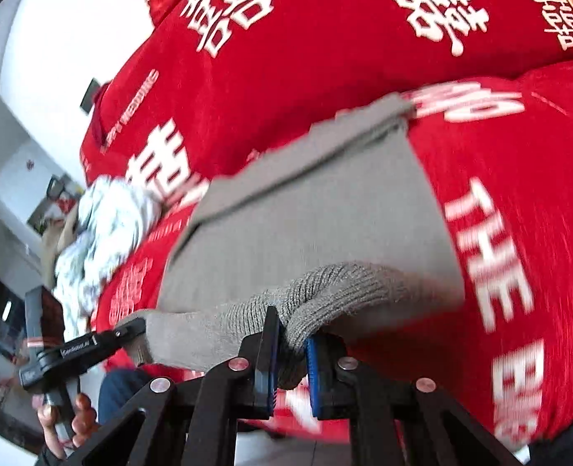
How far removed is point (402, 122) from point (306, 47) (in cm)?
29.6

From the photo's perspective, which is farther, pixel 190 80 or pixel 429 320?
pixel 190 80

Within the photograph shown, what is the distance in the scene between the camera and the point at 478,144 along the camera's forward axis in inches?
7.66

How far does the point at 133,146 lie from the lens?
2.481 feet

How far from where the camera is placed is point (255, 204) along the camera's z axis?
14.43 inches

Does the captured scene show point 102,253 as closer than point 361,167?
No

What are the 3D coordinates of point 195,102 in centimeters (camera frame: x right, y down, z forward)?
(-24.7, -35.8, 59.9)

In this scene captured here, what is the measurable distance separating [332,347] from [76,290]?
0.946 m

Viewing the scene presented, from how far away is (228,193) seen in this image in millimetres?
439

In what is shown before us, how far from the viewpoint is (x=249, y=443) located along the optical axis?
53.4 centimetres

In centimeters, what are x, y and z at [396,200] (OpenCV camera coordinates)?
(9.8, -3.0, 21.5)

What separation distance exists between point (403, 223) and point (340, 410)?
16.8cm

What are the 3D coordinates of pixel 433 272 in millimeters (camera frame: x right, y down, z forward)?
(101, 26, 155)

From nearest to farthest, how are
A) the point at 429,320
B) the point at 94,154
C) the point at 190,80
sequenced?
the point at 429,320, the point at 190,80, the point at 94,154

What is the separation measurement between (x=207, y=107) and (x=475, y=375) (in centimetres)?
70.1

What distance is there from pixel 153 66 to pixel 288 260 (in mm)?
728

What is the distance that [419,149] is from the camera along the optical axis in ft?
0.802

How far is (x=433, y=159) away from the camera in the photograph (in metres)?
0.220

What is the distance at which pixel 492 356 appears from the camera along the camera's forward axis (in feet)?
0.332

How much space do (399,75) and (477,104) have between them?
199 millimetres

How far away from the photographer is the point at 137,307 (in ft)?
1.537

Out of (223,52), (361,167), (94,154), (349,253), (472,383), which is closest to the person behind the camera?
(472,383)
